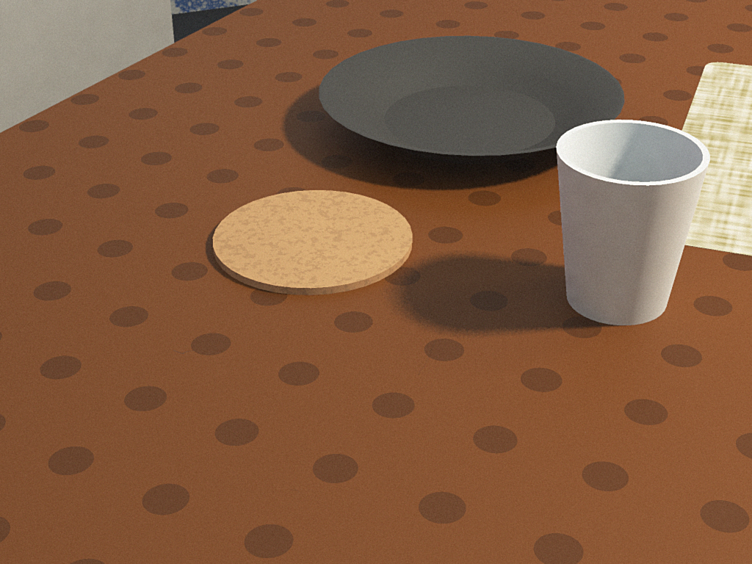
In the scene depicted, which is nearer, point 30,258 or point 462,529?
point 462,529

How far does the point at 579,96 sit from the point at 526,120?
0.126 ft

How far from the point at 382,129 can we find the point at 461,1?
0.257 meters

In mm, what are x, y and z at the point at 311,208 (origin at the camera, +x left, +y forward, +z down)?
(35, 682, -40)

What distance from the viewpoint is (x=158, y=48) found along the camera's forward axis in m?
1.907

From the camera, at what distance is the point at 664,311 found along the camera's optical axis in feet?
1.968

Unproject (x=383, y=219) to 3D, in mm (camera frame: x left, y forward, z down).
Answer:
(-4, 670, -33)

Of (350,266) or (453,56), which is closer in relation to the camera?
(350,266)

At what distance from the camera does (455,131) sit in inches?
30.14

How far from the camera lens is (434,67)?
834 mm

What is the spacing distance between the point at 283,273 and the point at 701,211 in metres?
0.231

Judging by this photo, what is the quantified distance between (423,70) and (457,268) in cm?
23.6

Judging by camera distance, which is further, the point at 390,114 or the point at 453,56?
the point at 453,56

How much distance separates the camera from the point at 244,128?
0.781m

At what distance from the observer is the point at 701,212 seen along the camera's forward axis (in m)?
0.683

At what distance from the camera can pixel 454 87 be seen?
823mm

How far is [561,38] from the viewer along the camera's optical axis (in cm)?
90.9
